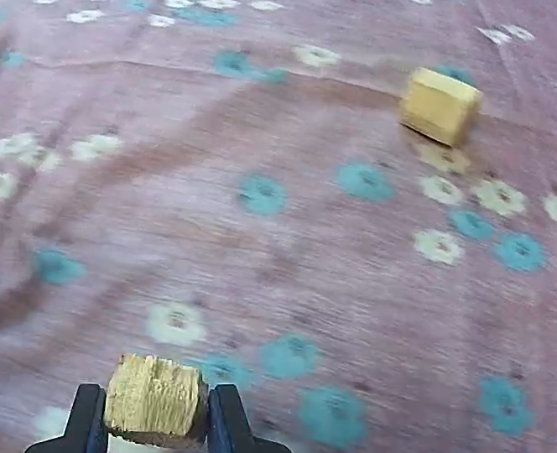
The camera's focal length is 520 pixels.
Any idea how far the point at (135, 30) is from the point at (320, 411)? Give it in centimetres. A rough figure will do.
~28 cm

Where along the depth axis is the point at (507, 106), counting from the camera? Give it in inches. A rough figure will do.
~11 in

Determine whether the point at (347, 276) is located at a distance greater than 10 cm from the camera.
Yes

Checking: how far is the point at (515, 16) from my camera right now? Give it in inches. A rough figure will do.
~15 in

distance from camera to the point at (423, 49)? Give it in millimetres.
~324 mm

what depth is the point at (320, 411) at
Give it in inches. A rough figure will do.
~6 in

